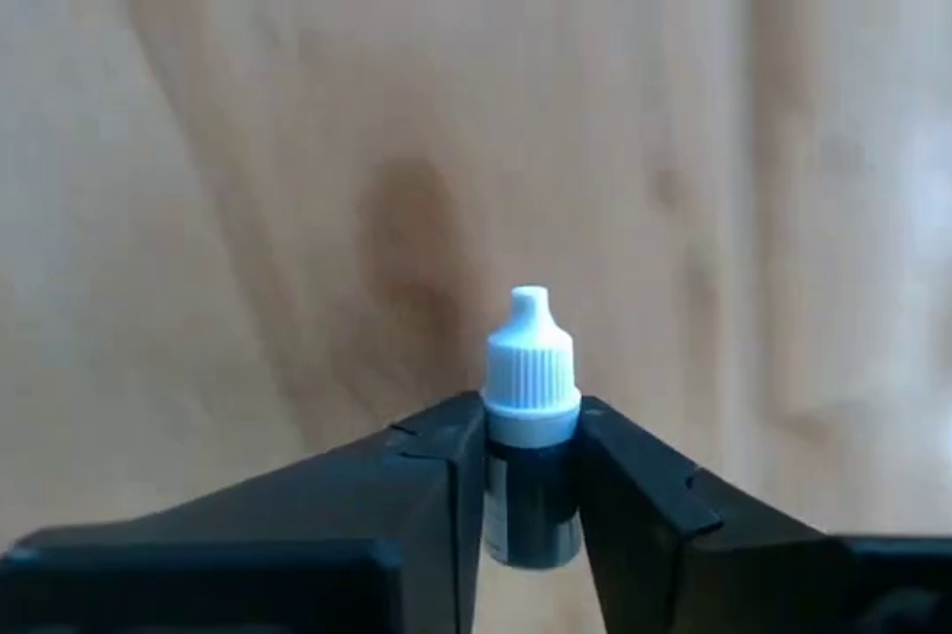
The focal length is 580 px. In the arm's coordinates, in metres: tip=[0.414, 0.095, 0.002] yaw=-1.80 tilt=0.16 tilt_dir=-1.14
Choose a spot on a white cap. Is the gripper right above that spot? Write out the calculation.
White cap: pixel (532, 362)
Where the gripper would land: (534, 418)
Error right in the picture ≈ -0.004 m
Error up in the picture ≈ 0.017 m
Picture right, in the arm's axes = (cos(yaw), sin(yaw)) = (cos(-1.80), sin(-1.80)) = (-0.227, -0.974)
Picture up, in the arm's axes = (-sin(yaw), cos(yaw)) = (0.974, -0.227)
Move = error right × picture right + error up × picture up = -0.004 × (-0.227, -0.974) + 0.017 × (0.974, -0.227) = (0.017, 0.000) m
Goal = tip + move = (0.414, 0.095) + (0.017, 0.000) = (0.431, 0.095) m
Distance to move = √(0.017² + 0.000²) = 0.017 m
Lined up (within 0.02 m)? 0.017 < 0.02, so yes
